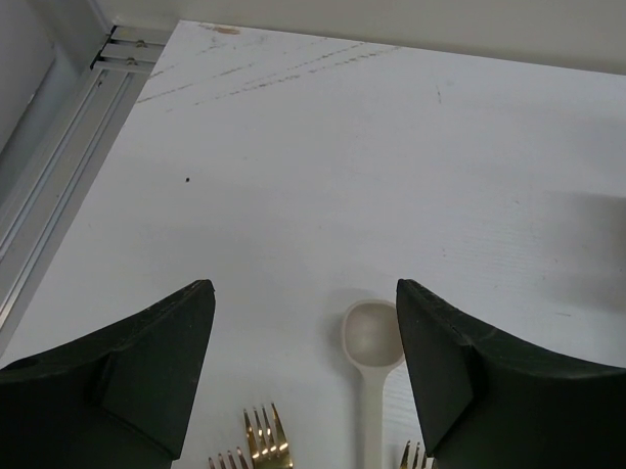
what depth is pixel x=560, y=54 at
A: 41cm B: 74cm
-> A
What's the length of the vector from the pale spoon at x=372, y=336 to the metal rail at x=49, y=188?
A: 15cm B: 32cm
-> B
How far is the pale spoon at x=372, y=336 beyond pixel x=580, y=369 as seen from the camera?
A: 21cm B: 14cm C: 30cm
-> A
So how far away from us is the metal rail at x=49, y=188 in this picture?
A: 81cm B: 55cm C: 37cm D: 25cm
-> C
